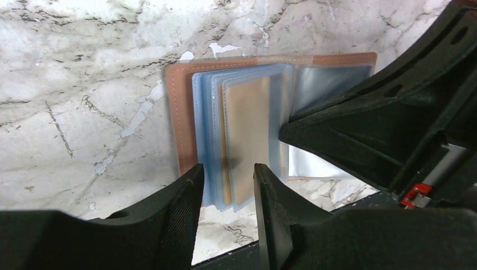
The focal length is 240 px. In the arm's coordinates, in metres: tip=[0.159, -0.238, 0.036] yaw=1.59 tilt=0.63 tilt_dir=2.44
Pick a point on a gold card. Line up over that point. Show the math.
Gold card: pixel (247, 132)
Spot straight below the gripper: (221, 159)
Error right in the image ≈ 0.019 m
Error up in the image ≈ 0.015 m
Image right, in the arm's axes = (cos(yaw), sin(yaw)) = (cos(1.59), sin(1.59)) = (-0.019, 1.000)
Image up, in the arm's axes = (-sin(yaw), cos(yaw)) = (-1.000, -0.019)
Move = error right × image right + error up × image up = 0.019 × (-0.019, 1.000) + 0.015 × (-1.000, -0.019) = (-0.015, 0.019) m
New position = tip + move = (0.159, -0.238) + (-0.015, 0.019) = (0.144, -0.219) m
Distance to move = √((-0.015)² + 0.019²) = 0.024 m
Lined up already (within 0.02 m)? 0.024 ≥ 0.02, so no
